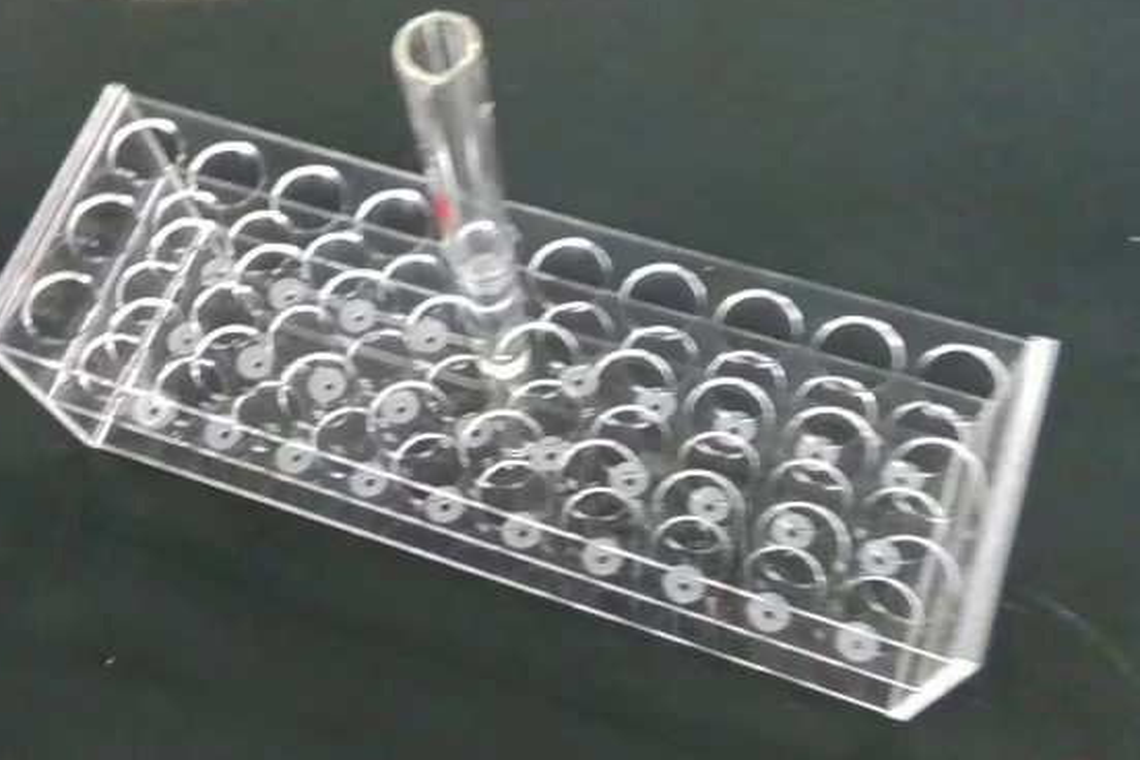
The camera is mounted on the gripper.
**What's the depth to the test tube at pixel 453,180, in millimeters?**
270 millimeters

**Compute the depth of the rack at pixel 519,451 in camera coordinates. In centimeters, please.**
36.7 centimeters

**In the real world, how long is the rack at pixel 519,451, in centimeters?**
24.9 centimeters

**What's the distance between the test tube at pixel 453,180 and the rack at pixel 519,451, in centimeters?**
11.4 centimeters

